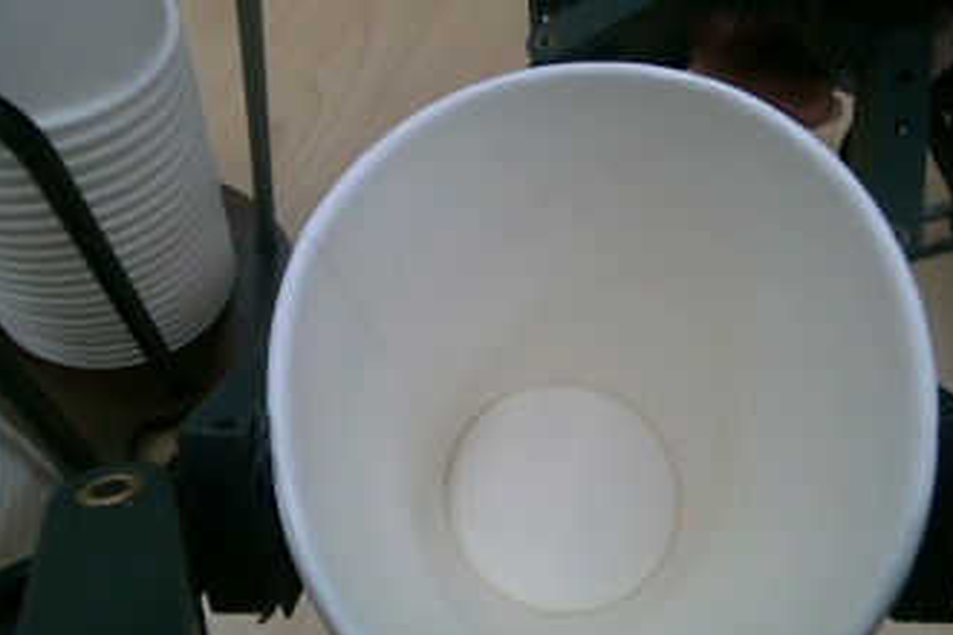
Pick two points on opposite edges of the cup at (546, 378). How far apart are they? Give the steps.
Actual span ≈ 6.5 cm
Opposite edges: (270, 378), (934, 378)
Apparent span = 934 − 270 = 664 px
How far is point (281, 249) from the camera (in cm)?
23.7
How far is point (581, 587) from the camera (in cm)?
10.4
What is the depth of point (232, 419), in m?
0.07
